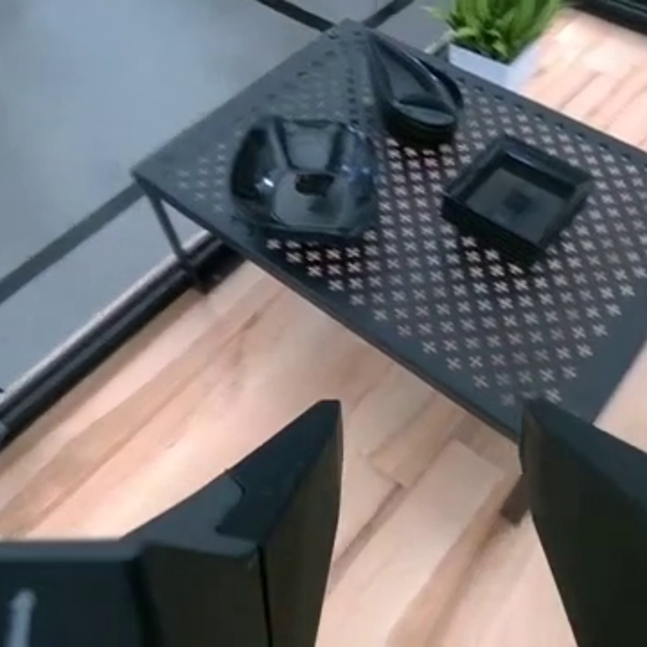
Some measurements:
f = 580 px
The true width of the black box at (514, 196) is 6.5 cm.
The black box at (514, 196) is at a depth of 32.8 cm.
